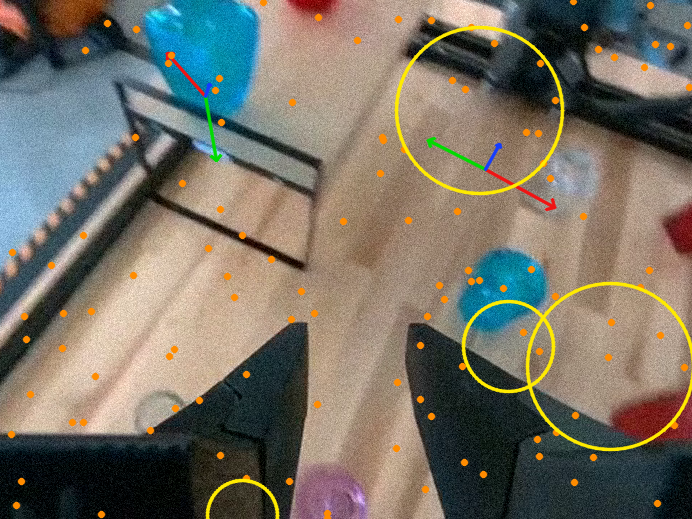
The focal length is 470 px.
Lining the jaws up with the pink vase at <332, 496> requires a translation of 1 millimeter left and 290 millimeters down.
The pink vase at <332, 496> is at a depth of 425 millimeters.
